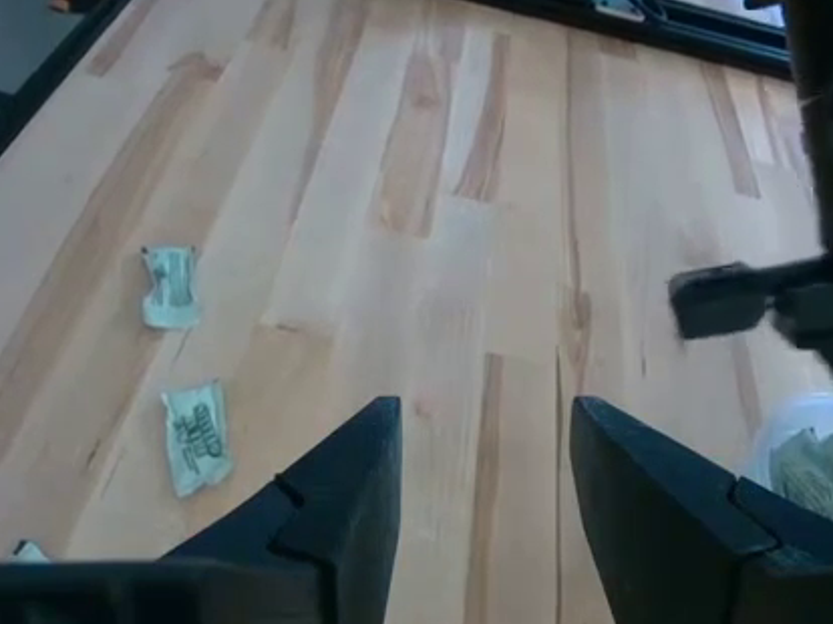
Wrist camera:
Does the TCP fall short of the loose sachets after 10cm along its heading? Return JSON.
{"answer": true}
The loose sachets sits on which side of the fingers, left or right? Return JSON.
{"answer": "left"}
